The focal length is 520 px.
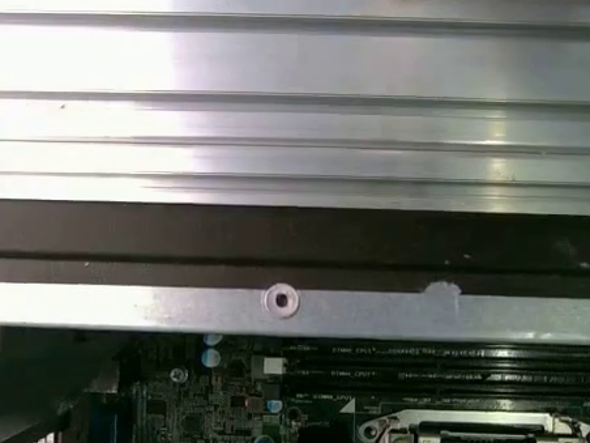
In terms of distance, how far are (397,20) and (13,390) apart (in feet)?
0.754

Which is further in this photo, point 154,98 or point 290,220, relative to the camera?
point 154,98

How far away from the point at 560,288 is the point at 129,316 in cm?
6.2

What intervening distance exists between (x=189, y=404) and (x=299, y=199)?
0.355ft

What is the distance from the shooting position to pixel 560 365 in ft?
0.703

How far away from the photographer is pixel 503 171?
257 millimetres

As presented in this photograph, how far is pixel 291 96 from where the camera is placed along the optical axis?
0.845 ft

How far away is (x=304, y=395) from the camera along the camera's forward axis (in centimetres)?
21.6

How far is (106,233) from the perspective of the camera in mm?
74

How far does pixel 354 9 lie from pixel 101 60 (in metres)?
0.127

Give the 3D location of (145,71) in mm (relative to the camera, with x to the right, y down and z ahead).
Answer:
(-73, -74, 258)

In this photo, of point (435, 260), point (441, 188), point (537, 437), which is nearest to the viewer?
point (435, 260)

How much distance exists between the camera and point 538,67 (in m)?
0.258

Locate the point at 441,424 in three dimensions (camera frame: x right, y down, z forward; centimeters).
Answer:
(6.1, 8.4, 21.1)

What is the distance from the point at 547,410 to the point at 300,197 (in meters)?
0.145

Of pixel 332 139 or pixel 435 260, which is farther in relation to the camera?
pixel 332 139

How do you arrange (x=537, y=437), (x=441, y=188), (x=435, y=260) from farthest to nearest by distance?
1. (x=441, y=188)
2. (x=537, y=437)
3. (x=435, y=260)

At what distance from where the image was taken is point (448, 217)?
73mm

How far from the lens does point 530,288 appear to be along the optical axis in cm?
7.3

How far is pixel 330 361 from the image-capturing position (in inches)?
8.47

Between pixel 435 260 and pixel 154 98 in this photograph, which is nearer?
pixel 435 260

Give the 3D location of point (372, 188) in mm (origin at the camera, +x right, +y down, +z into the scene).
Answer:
(38, -16, 257)
